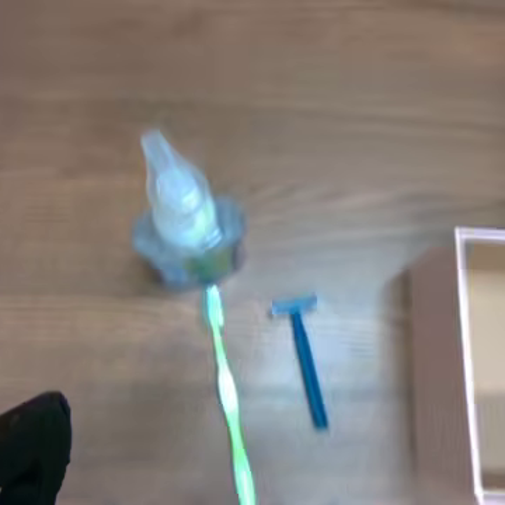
- Would the soap bottle at (190, 229) remain out ahead of the end effector after it moves 10 cm forward?
A: No B: Yes
- B
- Compared with the jaws, is the soap bottle at (190, 229) on the left or the right?
A: right B: left
- B
- Ignoring left-right and up-down, how far ahead of the fingers along the tool axis is the toothbrush at (212, 292)?
A: 45 cm B: 28 cm C: 71 cm D: 112 cm
- B
